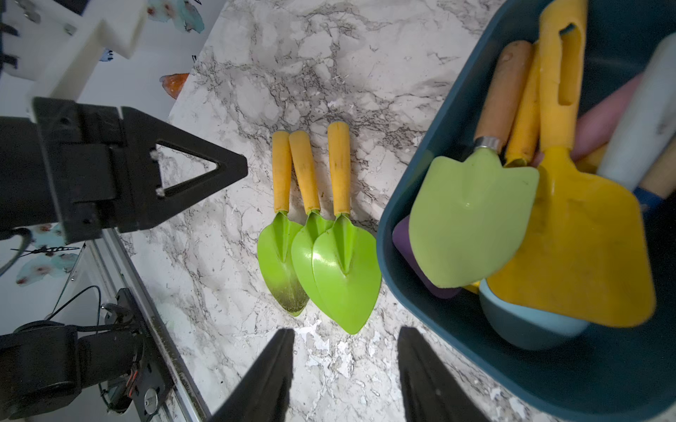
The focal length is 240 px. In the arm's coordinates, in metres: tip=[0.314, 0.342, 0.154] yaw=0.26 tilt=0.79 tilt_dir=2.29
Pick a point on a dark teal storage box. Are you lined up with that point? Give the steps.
Dark teal storage box: at (459, 344)
Where the gripper would land if it went straight down: (403, 302)
Error right in the picture ~ 0.045 m
Error up in the picture ~ -0.014 m
Picture right, in the arm's axes = (cos(yaw), sin(yaw)) = (cos(0.26), sin(0.26)) = (0.966, 0.257)
Picture up, in the arm's axes = (-sin(yaw), cos(yaw)) = (-0.257, 0.966)
Move = error right * picture right + error up * picture up = 0.045 * (0.966, 0.257) + (-0.014) * (-0.257, 0.966) = (0.047, -0.002) m
Target = tip + move = (0.314, 0.342) + (0.047, -0.002) = (0.361, 0.340) m
Distance to move = sqrt(0.047**2 + (-0.002)**2) = 0.047 m
Lined up (within 0.02 m)? 0.047 >= 0.02, so no
